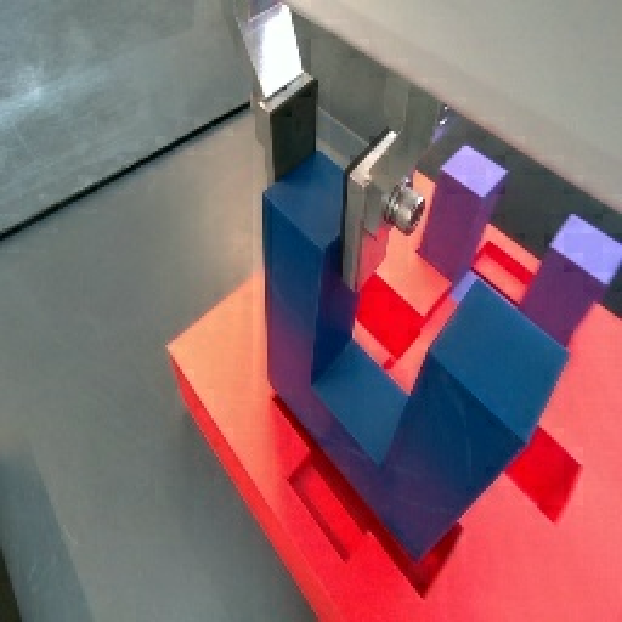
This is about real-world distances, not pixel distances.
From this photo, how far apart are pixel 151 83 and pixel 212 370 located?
304mm

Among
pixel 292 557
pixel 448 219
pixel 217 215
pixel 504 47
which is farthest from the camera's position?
pixel 217 215

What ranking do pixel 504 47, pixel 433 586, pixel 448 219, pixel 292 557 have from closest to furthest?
pixel 504 47, pixel 433 586, pixel 292 557, pixel 448 219

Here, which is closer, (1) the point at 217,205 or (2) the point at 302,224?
(2) the point at 302,224

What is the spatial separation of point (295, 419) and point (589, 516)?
15.1 cm

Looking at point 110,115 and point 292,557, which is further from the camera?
point 110,115

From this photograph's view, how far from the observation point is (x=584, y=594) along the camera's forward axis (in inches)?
6.67

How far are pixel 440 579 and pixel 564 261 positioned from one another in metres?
0.14

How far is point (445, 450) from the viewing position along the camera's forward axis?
12.3 cm

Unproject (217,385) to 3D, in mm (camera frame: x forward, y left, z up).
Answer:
(216, 49, -32)

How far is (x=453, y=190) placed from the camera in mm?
232

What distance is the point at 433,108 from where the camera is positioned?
0.10 meters

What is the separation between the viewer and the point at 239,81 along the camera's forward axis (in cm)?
46.0

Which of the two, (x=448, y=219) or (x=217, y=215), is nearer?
(x=448, y=219)

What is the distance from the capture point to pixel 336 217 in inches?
5.33

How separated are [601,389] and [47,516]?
339 millimetres

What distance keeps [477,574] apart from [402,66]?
17.1cm

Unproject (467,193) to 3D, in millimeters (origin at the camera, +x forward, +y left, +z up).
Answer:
(226, -98, 53)

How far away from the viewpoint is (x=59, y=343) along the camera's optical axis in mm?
291

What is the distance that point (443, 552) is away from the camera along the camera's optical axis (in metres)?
0.18

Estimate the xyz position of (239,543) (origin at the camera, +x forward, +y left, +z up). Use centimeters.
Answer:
(22.6, 3.9, -10.5)

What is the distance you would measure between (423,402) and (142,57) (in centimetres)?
42.1

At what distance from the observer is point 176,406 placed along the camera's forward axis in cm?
26.9
